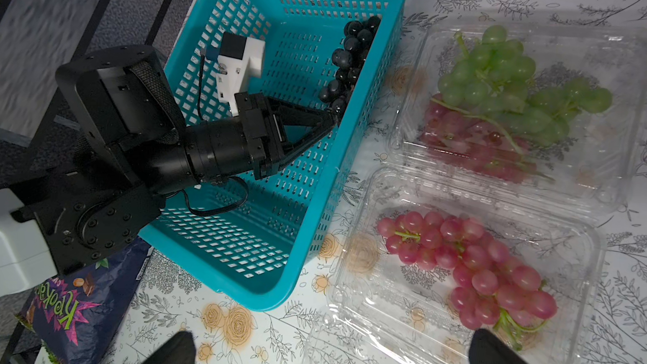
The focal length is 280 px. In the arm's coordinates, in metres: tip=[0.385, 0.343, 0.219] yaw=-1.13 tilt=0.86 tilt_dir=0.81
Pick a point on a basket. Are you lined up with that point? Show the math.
Basket: at (271, 202)
Going straight down, the gripper lands at: (409, 307)
Error right in the picture ≈ -0.163 m
Error up in the picture ≈ 0.113 m
Picture right, in the arm's axes = (cos(yaw), sin(yaw)) = (cos(-1.13), sin(-1.13)) = (0.427, -0.904)
Picture up, in the arm's axes = (-sin(yaw), cos(yaw)) = (0.904, 0.427)
Move = error right × picture right + error up × picture up = -0.163 × (0.427, -0.904) + 0.113 × (0.904, 0.427) = (0.033, 0.196) m
New position = tip + move = (0.385, 0.343) + (0.033, 0.196) = (0.418, 0.539) m
Length of the move = √(0.033² + 0.196²) = 0.199 m
Lined up (within 0.02 m)? 0.199 ≥ 0.02, so no
